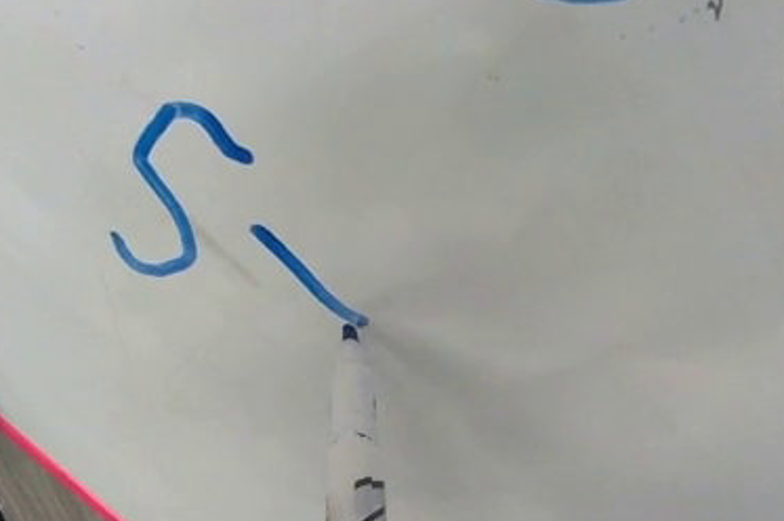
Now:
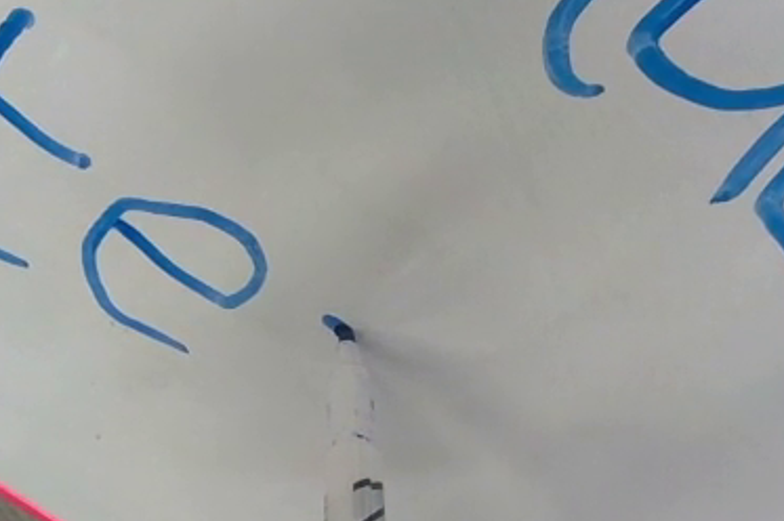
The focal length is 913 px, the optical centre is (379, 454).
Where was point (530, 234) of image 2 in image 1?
out of view
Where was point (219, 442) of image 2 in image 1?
out of view
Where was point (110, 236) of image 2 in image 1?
hidden
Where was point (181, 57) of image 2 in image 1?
[487, 253]
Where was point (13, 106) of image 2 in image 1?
[306, 266]
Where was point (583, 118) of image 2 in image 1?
out of view
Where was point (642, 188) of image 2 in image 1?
out of view
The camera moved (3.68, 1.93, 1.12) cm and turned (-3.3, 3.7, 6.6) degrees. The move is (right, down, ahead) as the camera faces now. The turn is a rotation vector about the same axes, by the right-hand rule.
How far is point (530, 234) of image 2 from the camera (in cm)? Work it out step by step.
Same point in image 1: out of view, so can't triangulate
Depth ≈ 15.3 cm
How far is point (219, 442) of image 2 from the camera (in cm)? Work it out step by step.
Same point in image 1: out of view, so can't triangulate
Depth ≈ 22.4 cm
